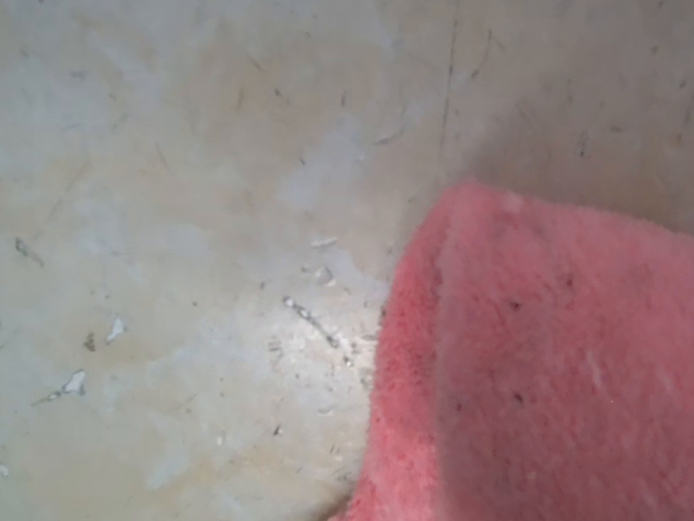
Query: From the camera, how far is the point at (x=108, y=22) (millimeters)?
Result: 133 millimeters
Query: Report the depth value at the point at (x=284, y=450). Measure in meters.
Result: 0.158 meters
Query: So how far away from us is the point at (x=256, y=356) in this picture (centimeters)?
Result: 15.0 centimeters
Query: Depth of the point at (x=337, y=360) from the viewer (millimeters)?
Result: 143 millimeters
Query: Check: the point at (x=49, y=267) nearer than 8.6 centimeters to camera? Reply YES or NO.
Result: NO
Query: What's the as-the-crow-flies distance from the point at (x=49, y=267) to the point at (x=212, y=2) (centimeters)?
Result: 7.6 centimeters
